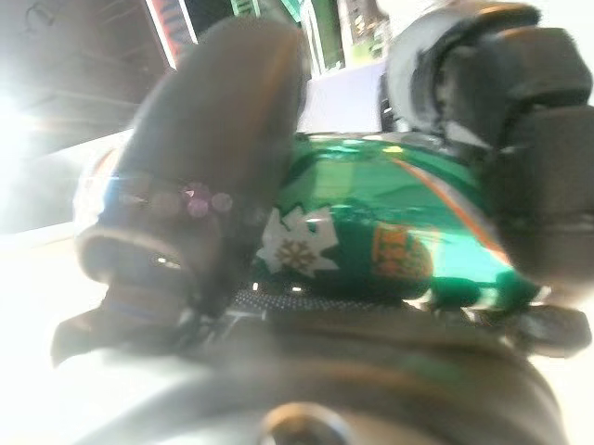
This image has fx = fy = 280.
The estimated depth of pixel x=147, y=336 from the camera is 0.055 m.
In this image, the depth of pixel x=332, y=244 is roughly 0.074 m.
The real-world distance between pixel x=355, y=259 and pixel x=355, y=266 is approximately 0.002 m.
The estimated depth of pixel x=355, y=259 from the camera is 0.075 m.
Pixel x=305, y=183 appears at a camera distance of 0.075 m.
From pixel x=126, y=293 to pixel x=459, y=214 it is 0.083 m.
